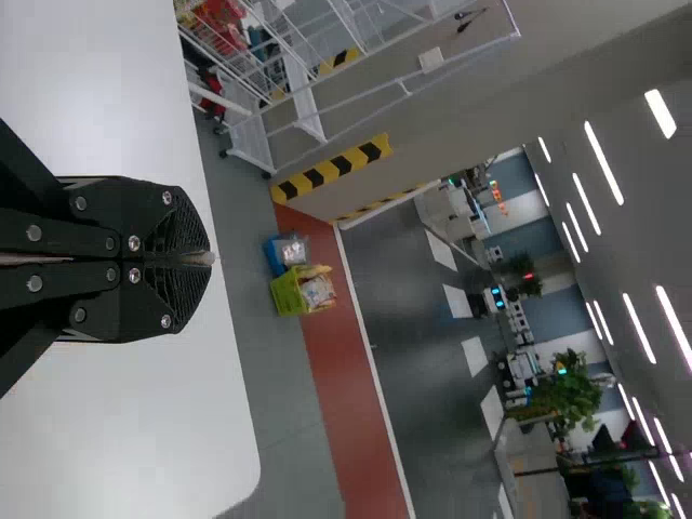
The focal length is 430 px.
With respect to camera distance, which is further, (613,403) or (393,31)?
(613,403)

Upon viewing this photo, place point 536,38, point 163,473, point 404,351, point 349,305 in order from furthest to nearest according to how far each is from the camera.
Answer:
point 404,351 > point 349,305 > point 536,38 > point 163,473

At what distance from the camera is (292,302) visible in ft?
7.27

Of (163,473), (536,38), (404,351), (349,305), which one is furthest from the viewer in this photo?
(404,351)

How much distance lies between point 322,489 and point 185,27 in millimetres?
2171

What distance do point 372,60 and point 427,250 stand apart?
428.1 cm

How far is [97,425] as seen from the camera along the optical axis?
0.44 m

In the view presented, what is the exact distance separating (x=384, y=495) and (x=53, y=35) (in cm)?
282.3

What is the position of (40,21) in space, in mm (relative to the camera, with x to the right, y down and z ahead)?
(-401, -306, 547)

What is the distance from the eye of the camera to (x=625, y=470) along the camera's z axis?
34.460 feet

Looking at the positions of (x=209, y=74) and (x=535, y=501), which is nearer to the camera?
(x=209, y=74)

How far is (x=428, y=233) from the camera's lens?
7072 mm

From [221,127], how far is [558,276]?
10.11m

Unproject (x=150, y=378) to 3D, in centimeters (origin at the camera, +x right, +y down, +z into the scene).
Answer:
(-24.1, 14.8, 51.1)

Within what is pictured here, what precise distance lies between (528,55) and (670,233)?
344.4 centimetres

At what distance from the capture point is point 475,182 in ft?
32.01

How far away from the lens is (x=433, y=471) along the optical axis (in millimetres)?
3568

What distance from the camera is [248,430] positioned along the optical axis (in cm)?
62.2

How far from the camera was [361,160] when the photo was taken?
7.989 feet

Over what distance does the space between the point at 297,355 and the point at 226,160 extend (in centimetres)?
113.4

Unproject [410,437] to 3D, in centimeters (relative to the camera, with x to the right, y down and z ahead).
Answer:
(47.3, 144.1, 338.1)

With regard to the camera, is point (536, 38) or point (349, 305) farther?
point (349, 305)

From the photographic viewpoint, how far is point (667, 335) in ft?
19.21
